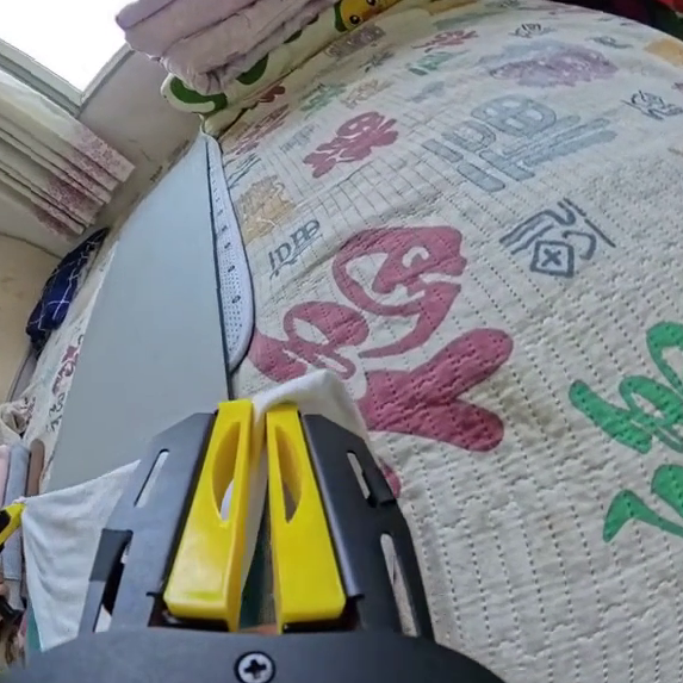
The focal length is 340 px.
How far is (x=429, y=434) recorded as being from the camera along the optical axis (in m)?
0.21

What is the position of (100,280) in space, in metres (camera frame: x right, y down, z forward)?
(-0.808, -0.250, 0.970)

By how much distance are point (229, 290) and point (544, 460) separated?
1.159ft

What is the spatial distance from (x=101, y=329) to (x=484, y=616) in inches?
31.09

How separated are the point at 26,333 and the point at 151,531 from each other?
6.270ft

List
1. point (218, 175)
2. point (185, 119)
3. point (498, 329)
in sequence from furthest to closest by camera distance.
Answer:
point (185, 119), point (218, 175), point (498, 329)

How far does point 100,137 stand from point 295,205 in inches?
64.67

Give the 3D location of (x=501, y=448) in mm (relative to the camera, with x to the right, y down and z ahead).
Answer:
(93, 56, 179)

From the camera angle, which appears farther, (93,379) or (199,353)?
(93,379)

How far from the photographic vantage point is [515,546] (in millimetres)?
146

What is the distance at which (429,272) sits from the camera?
0.26m

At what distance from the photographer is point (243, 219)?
49.4 centimetres

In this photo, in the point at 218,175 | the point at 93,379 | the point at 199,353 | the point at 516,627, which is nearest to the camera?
the point at 516,627

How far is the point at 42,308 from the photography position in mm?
1185

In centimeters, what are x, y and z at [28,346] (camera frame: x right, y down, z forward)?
(-151.1, -5.7, 118.4)

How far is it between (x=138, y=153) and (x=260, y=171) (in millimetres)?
1407

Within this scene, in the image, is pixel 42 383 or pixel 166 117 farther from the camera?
pixel 166 117

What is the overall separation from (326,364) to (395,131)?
32.9 cm

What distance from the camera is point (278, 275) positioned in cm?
36.3

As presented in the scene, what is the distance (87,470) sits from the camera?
34.9 cm

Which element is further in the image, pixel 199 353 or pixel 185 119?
pixel 185 119

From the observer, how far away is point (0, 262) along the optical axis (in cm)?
126.3

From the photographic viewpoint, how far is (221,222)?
52.5 centimetres
